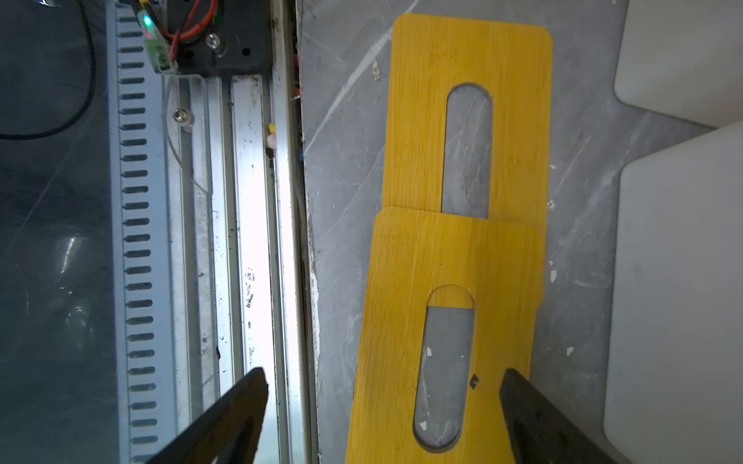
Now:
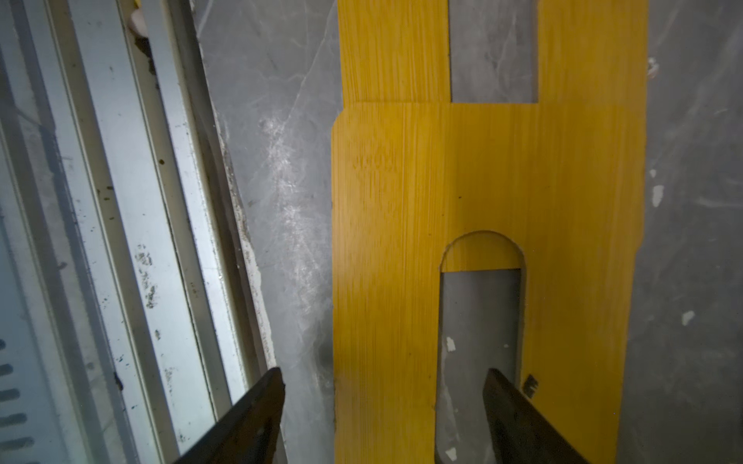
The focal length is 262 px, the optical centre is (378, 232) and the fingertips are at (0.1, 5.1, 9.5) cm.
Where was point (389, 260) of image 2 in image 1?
[398, 295]
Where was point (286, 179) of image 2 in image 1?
[343, 240]
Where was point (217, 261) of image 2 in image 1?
[295, 283]
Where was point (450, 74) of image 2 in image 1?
[441, 195]
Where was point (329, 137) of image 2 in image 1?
[372, 221]
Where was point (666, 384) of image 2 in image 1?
[557, 392]
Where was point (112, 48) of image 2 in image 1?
[255, 155]
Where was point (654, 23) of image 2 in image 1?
[553, 182]
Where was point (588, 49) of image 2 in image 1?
[516, 192]
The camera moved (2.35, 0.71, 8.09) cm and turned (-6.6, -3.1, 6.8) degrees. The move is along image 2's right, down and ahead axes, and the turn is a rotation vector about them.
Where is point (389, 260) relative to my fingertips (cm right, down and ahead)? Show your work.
Match in image 1: (398, 295)
Lens distortion: small
With the camera's turn undone = (398, 295) rotated by (6.6, 3.1, -6.8) degrees = (417, 261)
Disparity in x = 417 - 389 = 28 px
Pixels from centre = 417 - 378 = 39 px
Depth = (focal length × move right - pixels from centre × move ahead) / disparity = (262 × 2.35 - 39 × 8.09) / 28 = (615.7 - 315.51) / 28 = 300.19 / 28 = 10.7 cm
Right of the camera = (x - centre x) × depth / focal length = (389 - 378) × 10.7 / 262 = 0.4 cm
Down from the camera = (y - centre y) × depth / focal length = (260 - 232) × 10.7 / 262 = 1.1 cm
From the fingertips = (right, down, depth) - fingertips = (0.4, 1.1, 10.7) - (0.1, 5.1, 9.5) = (0.3, -4.0, 1.2) cm
Is that point where the fingertips would close? no
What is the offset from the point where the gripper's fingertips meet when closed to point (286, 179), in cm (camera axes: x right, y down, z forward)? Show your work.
Match in image 1: (343, 240)
Lens distortion: small
With the camera's turn undone = (343, 240) rotated by (6.6, 3.1, -6.8) degrees = (357, 213)
Disparity in x = 357 - 286 = 71 px
Pixels from centre = 357 - 378 = -21 px
Depth = (focal length × move right - pixels from centre × move ahead) / disparity = (262 × 2.35 - (-21) × 8.09) / 71 = (615.7 - (-169.89)) / 71 = 785.59 / 71 = 11.1 cm
Right of the camera = (x - centre x) × depth / focal length = (286 - 378) × 11.1 / 262 = -3.9 cm
Down from the camera = (y - centre y) × depth / focal length = (179 - 232) × 11.1 / 262 = -2.2 cm
From the fingertips = (right, down, depth) - fingertips = (-3.9, -2.2, 11.1) - (0.1, 5.1, 9.5) = (-4.0, -7.3, 1.6) cm
Is that point where the fingertips would close? no
